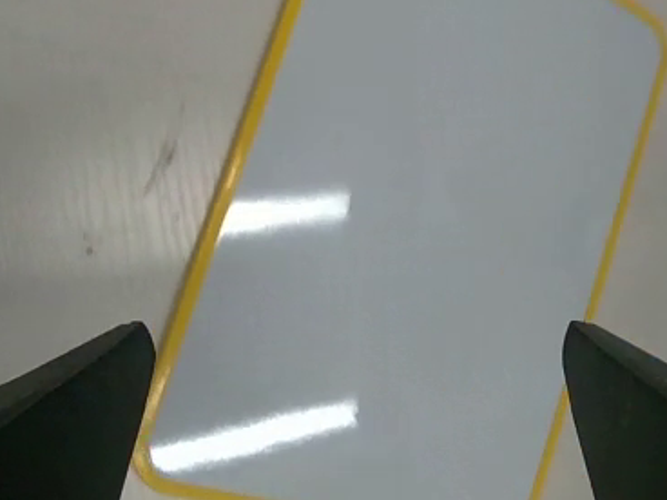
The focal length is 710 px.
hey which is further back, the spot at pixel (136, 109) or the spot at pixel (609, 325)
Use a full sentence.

As for the spot at pixel (136, 109) and the spot at pixel (609, 325), the farther away is the spot at pixel (609, 325).

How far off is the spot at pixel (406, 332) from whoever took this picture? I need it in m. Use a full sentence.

Along the camera's viewing axis, the spot at pixel (406, 332) is 0.332 m out.

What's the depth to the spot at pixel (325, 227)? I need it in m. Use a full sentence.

Seen from the camera, the spot at pixel (325, 227) lies at a depth of 0.312 m.

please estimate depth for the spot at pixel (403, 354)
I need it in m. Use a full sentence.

From the look of it, the spot at pixel (403, 354) is 0.332 m from the camera.

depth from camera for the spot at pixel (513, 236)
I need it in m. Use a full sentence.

The picture puts the spot at pixel (513, 236) at a depth of 0.353 m.

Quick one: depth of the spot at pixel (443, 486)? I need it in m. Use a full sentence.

In camera coordinates, the spot at pixel (443, 486) has a depth of 0.345 m.

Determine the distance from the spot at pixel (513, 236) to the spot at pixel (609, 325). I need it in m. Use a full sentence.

Taking depth into account, the spot at pixel (513, 236) and the spot at pixel (609, 325) are 0.083 m apart.

